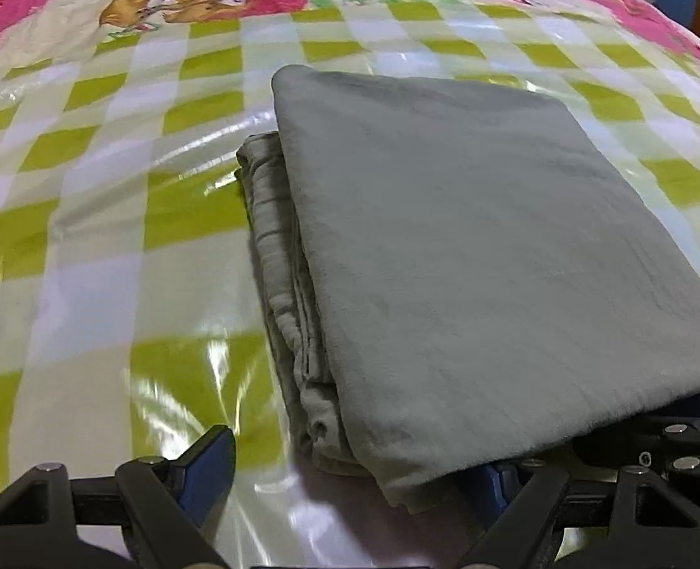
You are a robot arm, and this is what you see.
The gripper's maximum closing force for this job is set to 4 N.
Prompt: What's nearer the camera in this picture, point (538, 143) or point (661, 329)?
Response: point (661, 329)

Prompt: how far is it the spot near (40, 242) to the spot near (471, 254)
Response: 21.9 cm

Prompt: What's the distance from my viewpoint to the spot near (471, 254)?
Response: 16.6 cm

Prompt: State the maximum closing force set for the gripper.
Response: 4 N

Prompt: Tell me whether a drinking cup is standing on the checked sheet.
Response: No, there is no drinking cup on the checked sheet.

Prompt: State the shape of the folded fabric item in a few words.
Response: Roughly rectangular

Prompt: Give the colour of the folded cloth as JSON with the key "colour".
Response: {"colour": "grey"}

